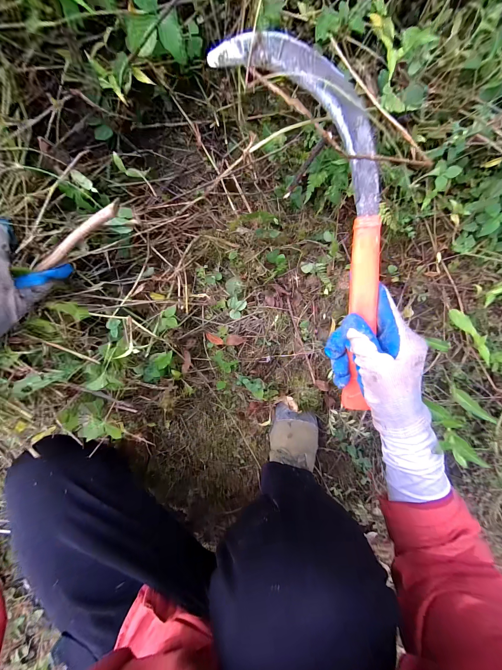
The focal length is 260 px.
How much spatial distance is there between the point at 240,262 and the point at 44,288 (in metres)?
0.258

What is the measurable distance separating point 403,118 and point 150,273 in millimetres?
443

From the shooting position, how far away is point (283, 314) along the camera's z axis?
16.98 inches

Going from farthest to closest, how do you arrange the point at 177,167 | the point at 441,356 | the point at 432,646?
the point at 441,356 → the point at 177,167 → the point at 432,646

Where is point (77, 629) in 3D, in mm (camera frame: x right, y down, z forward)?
(-206, 348, 310)

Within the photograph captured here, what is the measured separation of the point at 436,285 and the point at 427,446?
33.4 cm

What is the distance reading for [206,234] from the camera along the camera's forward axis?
1.331 feet

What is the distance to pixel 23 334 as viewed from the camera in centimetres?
29.3

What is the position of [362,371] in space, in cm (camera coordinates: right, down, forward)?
(10.4, 3.5, 24.6)

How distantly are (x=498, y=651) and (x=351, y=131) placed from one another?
396 mm

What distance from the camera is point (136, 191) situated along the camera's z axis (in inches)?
16.27

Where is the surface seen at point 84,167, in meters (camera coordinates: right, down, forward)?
(-0.230, -0.231, 0.362)

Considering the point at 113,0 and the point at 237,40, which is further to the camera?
the point at 113,0

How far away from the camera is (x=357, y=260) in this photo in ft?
0.806

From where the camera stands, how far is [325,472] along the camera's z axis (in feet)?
1.666

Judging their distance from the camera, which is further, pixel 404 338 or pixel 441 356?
pixel 441 356

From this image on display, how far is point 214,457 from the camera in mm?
500

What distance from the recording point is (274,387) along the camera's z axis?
18.26 inches

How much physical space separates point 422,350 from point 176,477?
0.469 metres

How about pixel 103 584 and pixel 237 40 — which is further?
pixel 103 584

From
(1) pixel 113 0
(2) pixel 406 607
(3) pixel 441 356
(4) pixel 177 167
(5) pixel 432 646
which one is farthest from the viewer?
(3) pixel 441 356

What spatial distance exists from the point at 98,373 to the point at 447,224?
2.129 feet

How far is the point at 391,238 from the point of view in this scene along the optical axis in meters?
0.505
